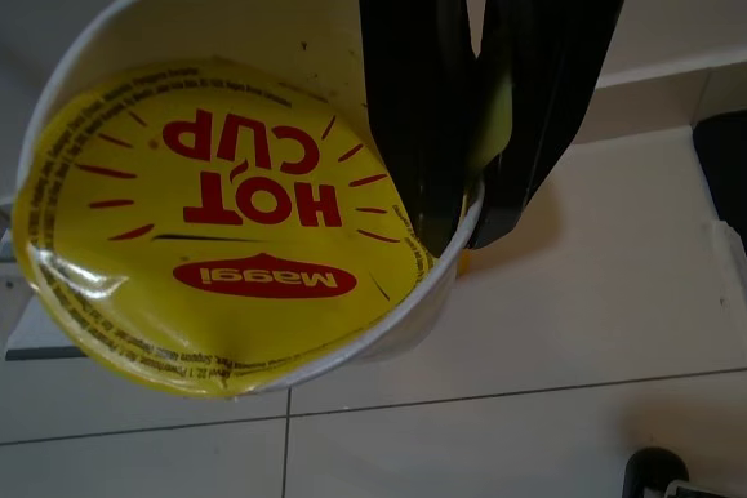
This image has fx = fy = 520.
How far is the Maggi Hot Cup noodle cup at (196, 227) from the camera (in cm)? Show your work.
Real size ≈ 8.3 cm
Edges: (47, 309), (360, 139)
Size in the image = √((360 − 47)² + (309 − 139)²) = 356 px
Distance from the camera = focal length × real size ÷ size in the image = 520 × 8.3 ÷ 356 = 12.1 cm
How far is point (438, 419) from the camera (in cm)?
59.5
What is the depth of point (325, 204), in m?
0.131
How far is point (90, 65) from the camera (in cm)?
10.3
